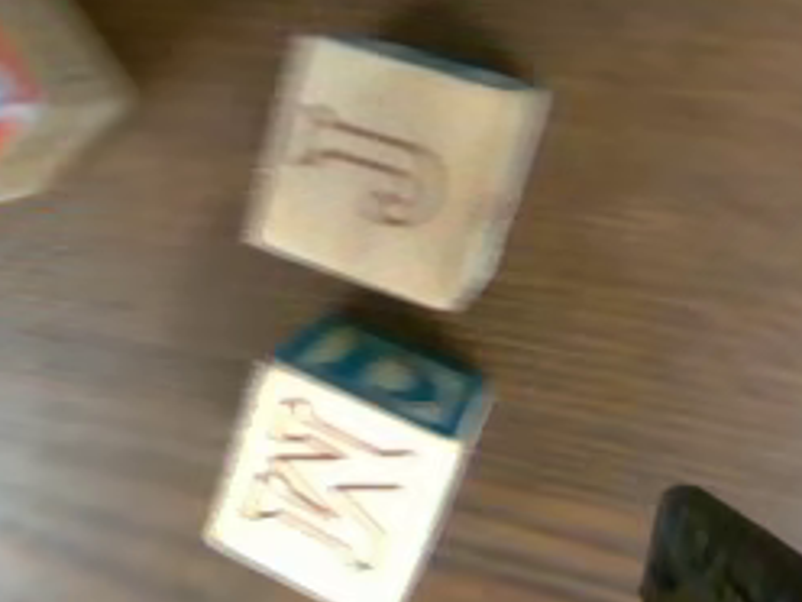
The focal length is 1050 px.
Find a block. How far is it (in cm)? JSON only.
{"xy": [363, 412], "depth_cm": 14.8}
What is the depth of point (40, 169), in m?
0.185
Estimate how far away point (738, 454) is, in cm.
15.7
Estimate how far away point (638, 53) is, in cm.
15.8
